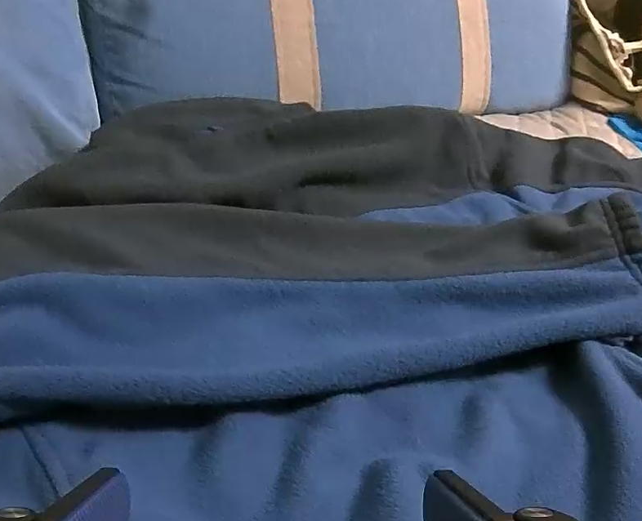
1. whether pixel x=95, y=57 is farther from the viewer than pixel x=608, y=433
yep
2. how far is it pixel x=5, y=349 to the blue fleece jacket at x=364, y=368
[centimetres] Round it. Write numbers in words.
eighteen centimetres
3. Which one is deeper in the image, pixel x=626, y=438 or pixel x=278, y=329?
pixel x=278, y=329
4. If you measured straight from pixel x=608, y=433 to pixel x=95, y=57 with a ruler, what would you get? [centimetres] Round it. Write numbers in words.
fifty-one centimetres
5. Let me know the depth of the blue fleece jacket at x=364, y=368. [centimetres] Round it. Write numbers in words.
thirty centimetres
